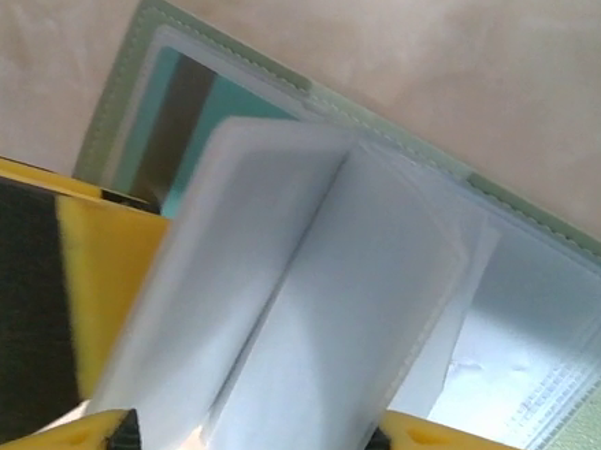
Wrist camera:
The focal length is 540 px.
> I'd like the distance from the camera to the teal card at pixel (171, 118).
The teal card at pixel (171, 118) sits 15.4 centimetres from the camera.
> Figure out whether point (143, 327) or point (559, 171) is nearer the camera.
Looking at point (559, 171) and point (143, 327), what sits nearer the lens is point (143, 327).
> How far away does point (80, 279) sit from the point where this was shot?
Point (80, 279) has a depth from the camera of 8.5 centimetres.
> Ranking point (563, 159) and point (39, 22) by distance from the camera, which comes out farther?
In terms of distance to the camera, between point (563, 159) and point (39, 22) the larger belongs to point (39, 22).
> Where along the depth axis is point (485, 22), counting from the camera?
The camera depth at point (485, 22) is 12.1 centimetres.
